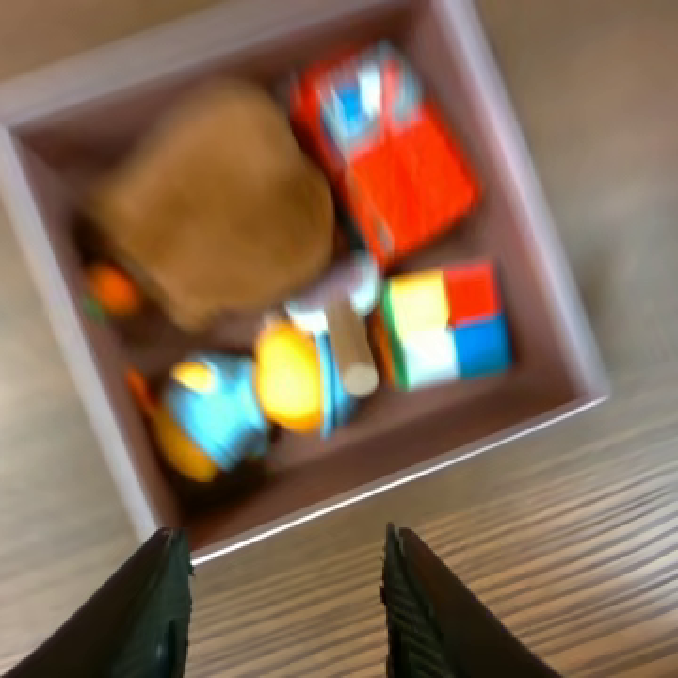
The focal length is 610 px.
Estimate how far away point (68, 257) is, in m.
0.237
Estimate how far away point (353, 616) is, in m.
0.314
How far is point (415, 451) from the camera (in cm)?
25.9
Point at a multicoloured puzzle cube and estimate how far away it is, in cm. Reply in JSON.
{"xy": [443, 328], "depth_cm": 25.4}
